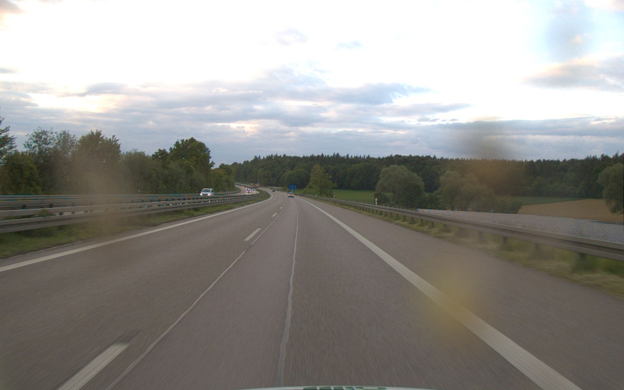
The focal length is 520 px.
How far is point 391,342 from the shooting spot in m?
5.40

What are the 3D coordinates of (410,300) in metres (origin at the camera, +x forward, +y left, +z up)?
(7.55, -1.35, -1.50)

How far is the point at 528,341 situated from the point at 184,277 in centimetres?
594

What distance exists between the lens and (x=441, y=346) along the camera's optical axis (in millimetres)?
5273

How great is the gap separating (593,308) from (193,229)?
53.2ft

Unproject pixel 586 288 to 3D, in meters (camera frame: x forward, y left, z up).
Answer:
(8.70, -4.46, -1.52)

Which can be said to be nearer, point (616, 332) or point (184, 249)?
point (616, 332)

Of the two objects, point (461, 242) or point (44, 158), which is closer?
point (461, 242)

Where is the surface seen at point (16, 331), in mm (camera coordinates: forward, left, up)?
(5672, 3256, -1436)

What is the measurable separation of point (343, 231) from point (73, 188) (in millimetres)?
52130

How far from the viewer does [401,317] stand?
21.4 feet

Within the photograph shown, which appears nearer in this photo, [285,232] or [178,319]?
[178,319]

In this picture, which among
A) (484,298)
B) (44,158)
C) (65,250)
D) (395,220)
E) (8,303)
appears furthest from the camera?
(44,158)

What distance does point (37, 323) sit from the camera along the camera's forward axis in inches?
235

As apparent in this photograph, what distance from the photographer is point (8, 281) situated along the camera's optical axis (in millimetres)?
8633

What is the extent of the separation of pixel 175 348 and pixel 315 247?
31.2 feet

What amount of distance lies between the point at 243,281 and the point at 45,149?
5666 centimetres

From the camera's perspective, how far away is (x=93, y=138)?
247ft

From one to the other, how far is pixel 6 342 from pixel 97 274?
4211 millimetres

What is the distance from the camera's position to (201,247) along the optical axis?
14.2 m

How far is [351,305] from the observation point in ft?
23.2

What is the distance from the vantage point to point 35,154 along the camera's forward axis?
53.9 m

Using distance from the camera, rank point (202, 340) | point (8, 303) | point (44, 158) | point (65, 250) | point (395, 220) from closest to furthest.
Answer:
point (202, 340)
point (8, 303)
point (65, 250)
point (395, 220)
point (44, 158)
